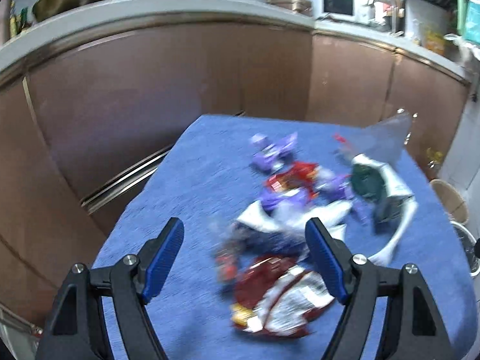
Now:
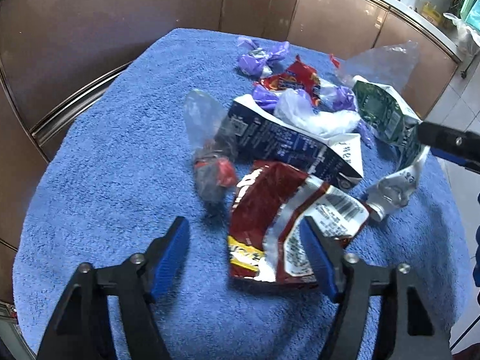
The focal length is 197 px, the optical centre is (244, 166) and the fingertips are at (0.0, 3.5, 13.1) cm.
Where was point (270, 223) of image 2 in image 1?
[262, 297]
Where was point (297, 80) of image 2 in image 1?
[299, 177]
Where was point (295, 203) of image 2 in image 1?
[280, 285]
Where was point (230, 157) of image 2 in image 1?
[241, 252]
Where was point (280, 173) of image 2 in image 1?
[271, 267]
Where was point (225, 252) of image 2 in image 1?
[233, 313]
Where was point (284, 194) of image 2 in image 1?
[273, 279]
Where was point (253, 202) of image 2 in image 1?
[250, 285]
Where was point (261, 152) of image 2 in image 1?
[263, 247]
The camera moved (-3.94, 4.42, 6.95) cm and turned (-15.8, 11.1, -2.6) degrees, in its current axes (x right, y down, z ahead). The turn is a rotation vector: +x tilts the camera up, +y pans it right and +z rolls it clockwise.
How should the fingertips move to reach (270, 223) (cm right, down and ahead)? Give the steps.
Same point in image 1: (262, 297)
Lens distortion: large, but it mostly cancels out here
With the camera's turn undone = (262, 297) rotated by (15.8, -11.1, 2.6) degrees = (220, 229)
Parallax in x = 220 - 270 = -50 px
Pixels from centre = 220 - 244 = -24 px
Depth = (focal length * move right - pixels from centre * move ahead) / parallax = (197 * (-3.94) - (-24) * 6.95) / (-50) = (-776.18 - (-166.8)) / (-50) = -609.38 / (-50) = 12.2 cm
Right of the camera: about 1.7 cm
Down from the camera: about 3.7 cm
From the fingertips = (right, down, depth) - fingertips = (1.7, 3.7, 12.2) - (0.0, 3.5, 13.1) = (1.7, 0.2, -0.9) cm
Would the fingertips close on that exact spot? yes
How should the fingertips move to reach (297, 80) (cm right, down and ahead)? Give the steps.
Same point in image 1: (299, 177)
Lens distortion: too large to triangulate
Estimated depth: about 21.4 cm
Right of the camera: about 6.3 cm
Down from the camera: about -10.2 cm
From the fingertips = (right, down, depth) - fingertips = (6.3, -10.2, 21.4) - (0.0, 3.5, 13.1) = (6.3, -13.7, 8.3) cm
Would the fingertips close on that exact spot? no
